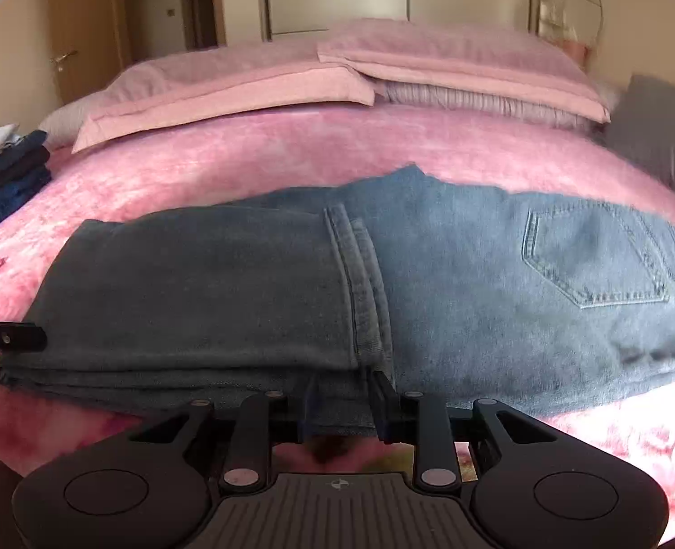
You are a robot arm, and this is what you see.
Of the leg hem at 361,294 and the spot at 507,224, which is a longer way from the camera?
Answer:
I think the spot at 507,224.
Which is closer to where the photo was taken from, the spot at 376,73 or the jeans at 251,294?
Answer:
The nearer one is the jeans at 251,294.
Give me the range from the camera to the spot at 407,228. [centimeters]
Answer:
About 25.0cm from the camera.
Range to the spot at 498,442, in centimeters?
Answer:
It's roughly 6.2cm from the lens.
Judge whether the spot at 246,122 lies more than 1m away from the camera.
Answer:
no
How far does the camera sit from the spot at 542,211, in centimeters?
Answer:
The spot at 542,211 sits about 25.1cm away.
